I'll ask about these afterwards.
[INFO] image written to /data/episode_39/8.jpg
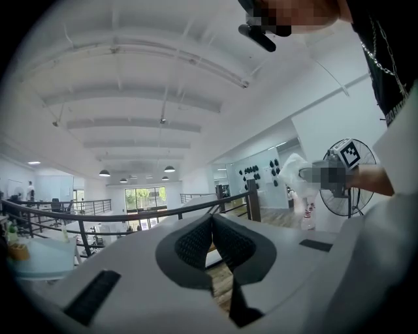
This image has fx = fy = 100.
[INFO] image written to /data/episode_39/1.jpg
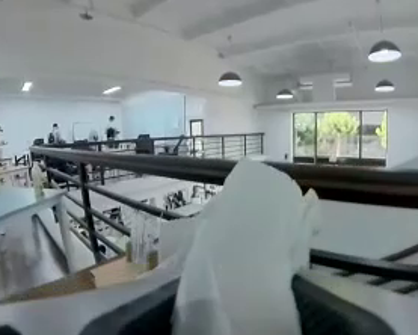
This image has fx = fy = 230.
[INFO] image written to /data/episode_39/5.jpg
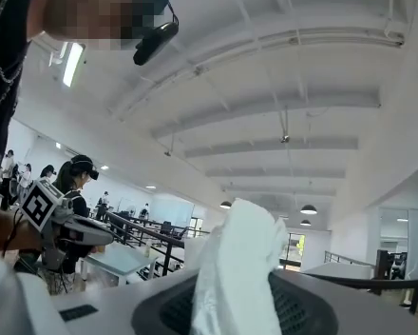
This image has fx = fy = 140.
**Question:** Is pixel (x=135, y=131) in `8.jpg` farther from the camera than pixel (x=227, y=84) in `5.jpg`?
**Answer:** yep

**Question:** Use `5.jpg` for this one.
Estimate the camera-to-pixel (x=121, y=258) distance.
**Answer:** ~4.1 ft

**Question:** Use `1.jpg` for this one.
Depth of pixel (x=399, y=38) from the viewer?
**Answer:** ~11.8 ft

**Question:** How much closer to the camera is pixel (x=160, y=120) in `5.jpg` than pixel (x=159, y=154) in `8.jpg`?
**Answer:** 5.5 ft

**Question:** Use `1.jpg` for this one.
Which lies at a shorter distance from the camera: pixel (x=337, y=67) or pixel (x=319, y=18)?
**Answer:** pixel (x=319, y=18)

